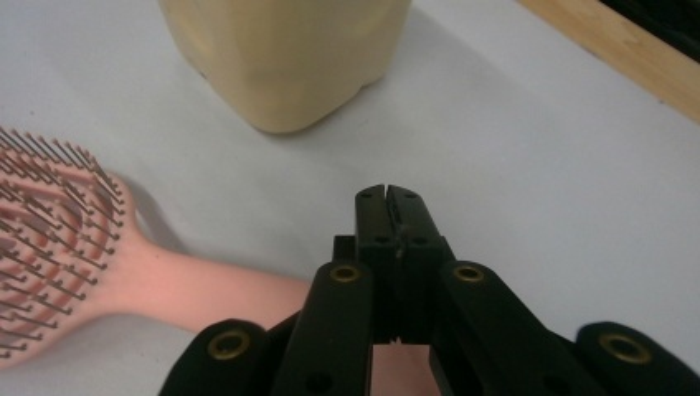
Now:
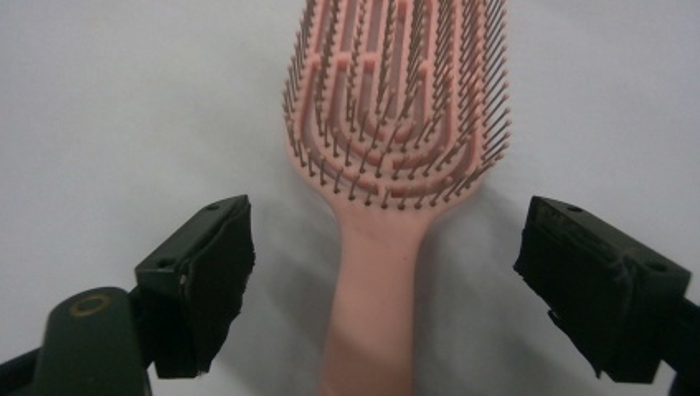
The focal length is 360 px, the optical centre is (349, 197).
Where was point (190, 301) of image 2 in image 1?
on the gripper
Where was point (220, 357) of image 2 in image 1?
out of view
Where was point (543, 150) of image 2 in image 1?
out of view
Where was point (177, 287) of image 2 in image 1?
on the gripper
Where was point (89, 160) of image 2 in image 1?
out of view
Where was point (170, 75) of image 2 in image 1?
out of view
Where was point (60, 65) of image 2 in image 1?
out of view
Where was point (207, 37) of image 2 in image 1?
out of view
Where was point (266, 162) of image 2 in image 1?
out of view
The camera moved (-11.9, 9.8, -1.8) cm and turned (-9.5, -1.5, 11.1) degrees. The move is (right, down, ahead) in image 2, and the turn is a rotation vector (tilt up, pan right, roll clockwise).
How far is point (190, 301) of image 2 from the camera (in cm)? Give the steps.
Match in image 1: it moves with the camera, so can't triangulate
Depth by eye ≈ 6.3 cm
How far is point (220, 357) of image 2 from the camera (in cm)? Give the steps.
Match in image 1: out of view, so can't triangulate
Depth by eye ≈ 10.8 cm
